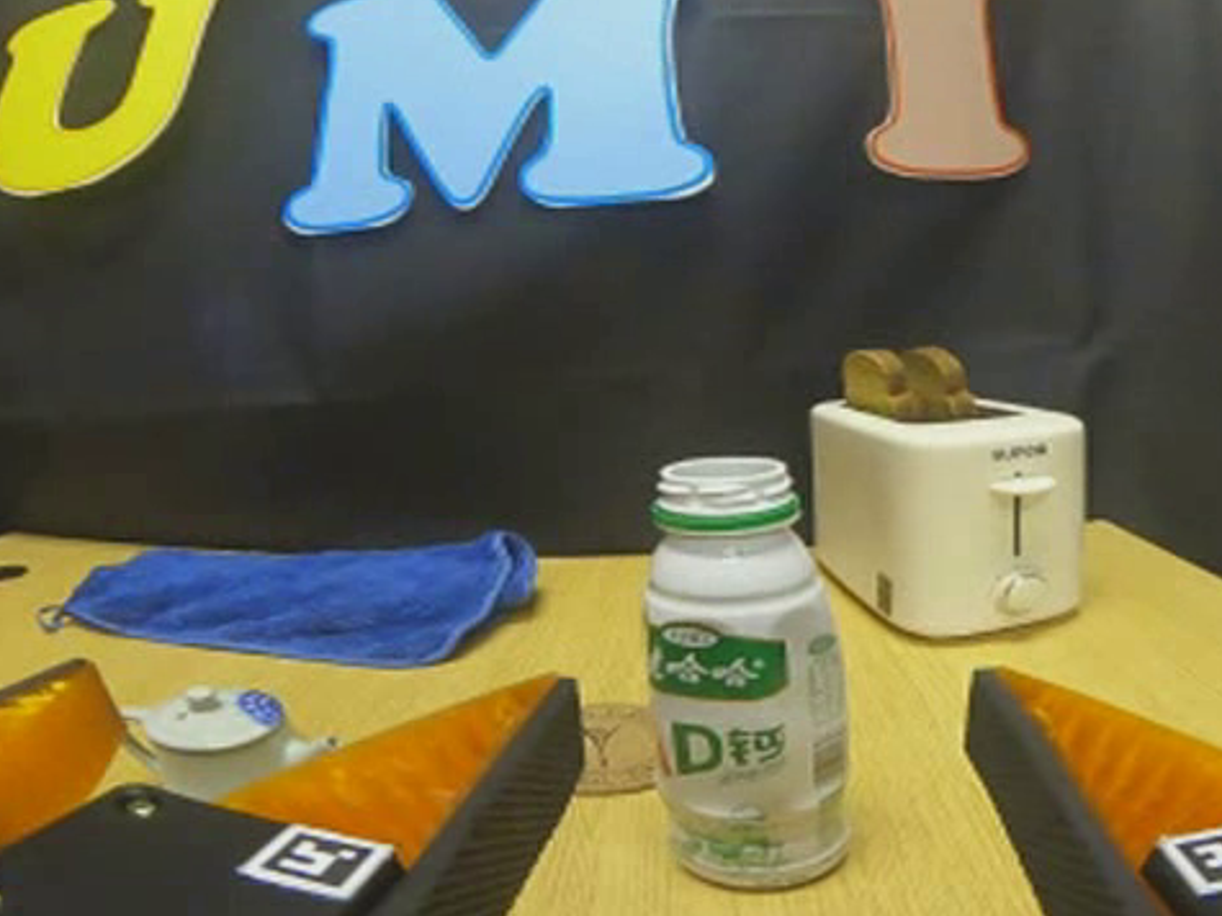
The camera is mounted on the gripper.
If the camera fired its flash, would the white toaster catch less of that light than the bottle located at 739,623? yes
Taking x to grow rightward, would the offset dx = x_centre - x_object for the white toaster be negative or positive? negative
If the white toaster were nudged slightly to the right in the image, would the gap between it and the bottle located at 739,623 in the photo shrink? no
